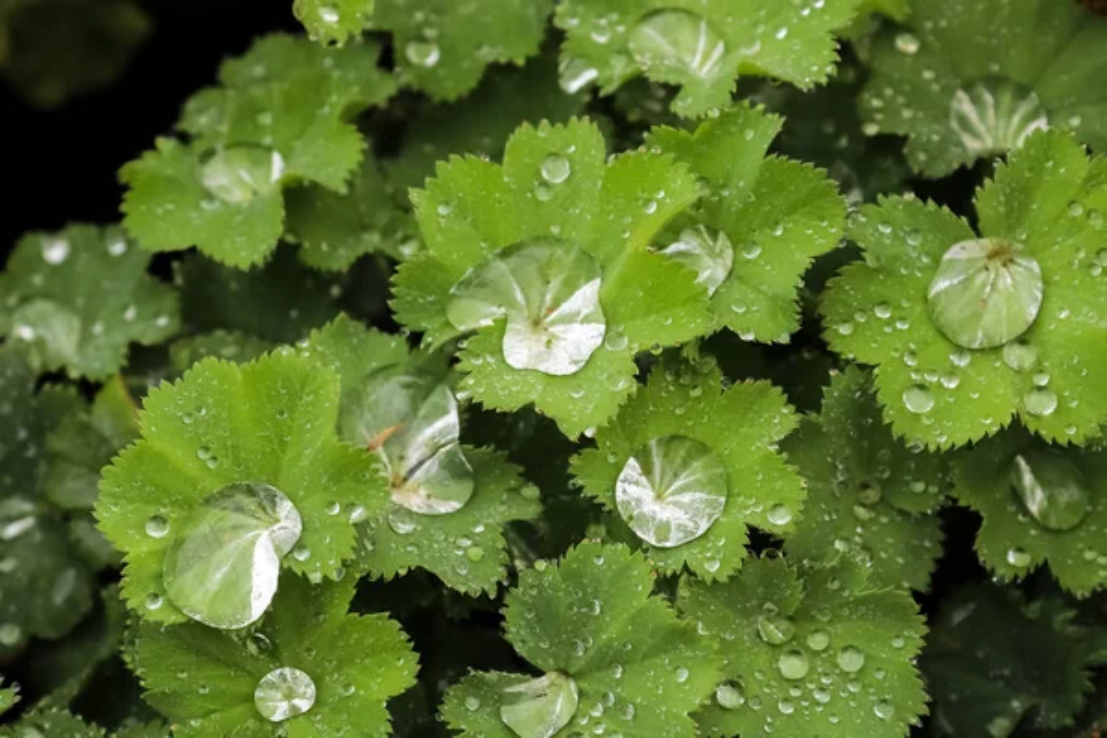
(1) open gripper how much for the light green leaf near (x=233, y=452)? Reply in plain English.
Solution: Close to 2.3 cm.
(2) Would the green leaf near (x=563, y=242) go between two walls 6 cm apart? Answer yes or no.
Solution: yes
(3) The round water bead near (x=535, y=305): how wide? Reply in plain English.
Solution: roughly 1.4 cm
